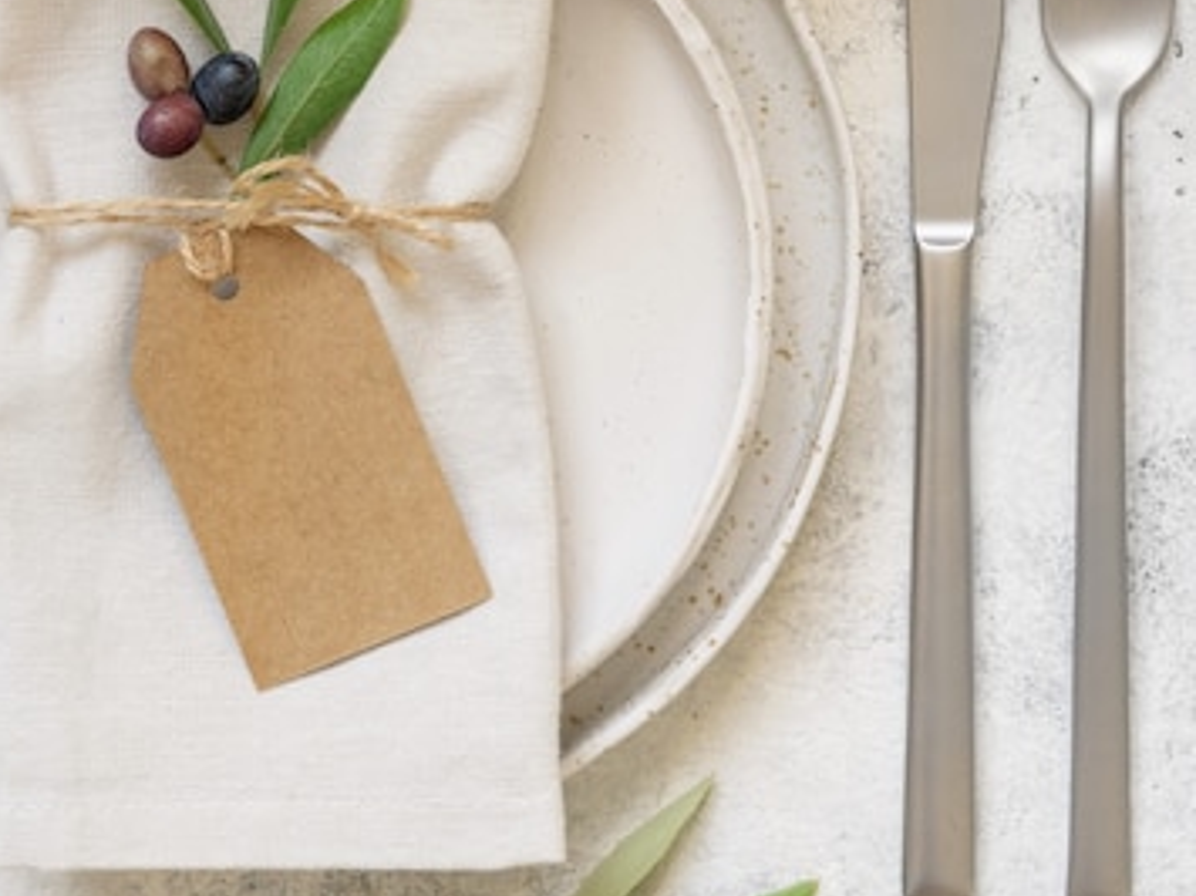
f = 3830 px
1. How far would I have to move to get from the ceramic dinner plate near [587, 234] to the surface at [274, 527] in a straight line?
A) 15.8 centimetres B) 8.4 centimetres
B) 8.4 centimetres
2. Please report the distance between the lens and the beige linen napkin near [48, 385].
A) 33.4 centimetres B) 71.2 centimetres C) 15.6 centimetres D) 7.3 centimetres
B) 71.2 centimetres
3. Straight-line distance, the beige linen napkin near [48, 385] to the silver knife near [945, 254]?
A) 35.5 centimetres B) 17.3 centimetres
B) 17.3 centimetres
4. I want to know how far the silver knife is from the camera.
A) 17.4 centimetres B) 73.4 centimetres C) 28.1 centimetres D) 45.5 centimetres
B) 73.4 centimetres
5. Please tell me the depth of the ceramic dinner plate near [587, 234] as seen from the camera.
A) 73.6 centimetres B) 49.6 centimetres C) 22.6 centimetres D) 33.5 centimetres
A) 73.6 centimetres
6. What's the distance to the silver fork from the camera position?
A) 183.0 centimetres B) 73.9 centimetres C) 47.0 centimetres D) 116.3 centimetres
B) 73.9 centimetres
7. If you measured straight from the surface at [160, 227] to the silver fork near [1103, 69] with a ruler, what would you get?
A) 18.5 centimetres B) 30.1 centimetres
A) 18.5 centimetres
8. What's the spatial distance between the surface at [705, 281] and the twine string near [264, 210]?
A) 8.8 centimetres B) 13.0 centimetres
A) 8.8 centimetres
